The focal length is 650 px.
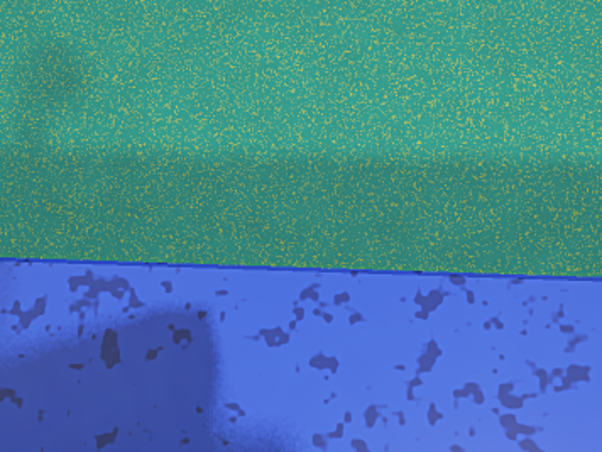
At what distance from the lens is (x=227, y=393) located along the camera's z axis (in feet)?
0.556

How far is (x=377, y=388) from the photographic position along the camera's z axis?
16.8 centimetres

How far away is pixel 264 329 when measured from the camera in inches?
6.93

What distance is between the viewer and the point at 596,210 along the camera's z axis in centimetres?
97.9

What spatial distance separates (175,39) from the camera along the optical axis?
45.05 inches

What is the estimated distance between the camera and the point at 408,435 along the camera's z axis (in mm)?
163

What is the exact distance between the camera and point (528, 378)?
0.548ft
